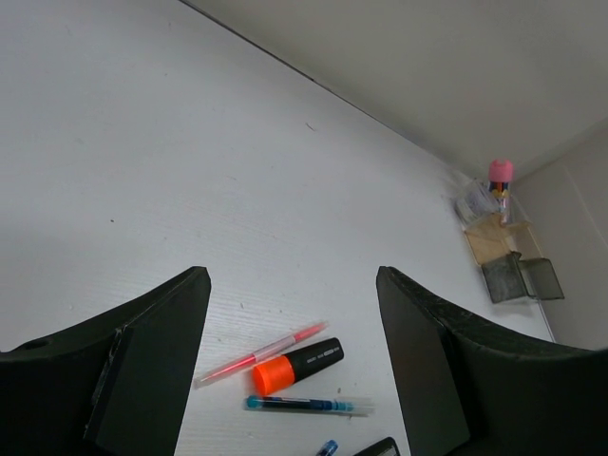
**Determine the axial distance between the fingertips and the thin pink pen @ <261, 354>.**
4.2 centimetres

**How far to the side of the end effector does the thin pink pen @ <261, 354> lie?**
3.4 centimetres left

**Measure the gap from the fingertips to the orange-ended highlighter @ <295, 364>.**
20.6 centimetres

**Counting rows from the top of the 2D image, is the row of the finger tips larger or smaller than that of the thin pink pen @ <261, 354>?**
smaller

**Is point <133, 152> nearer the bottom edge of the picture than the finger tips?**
no

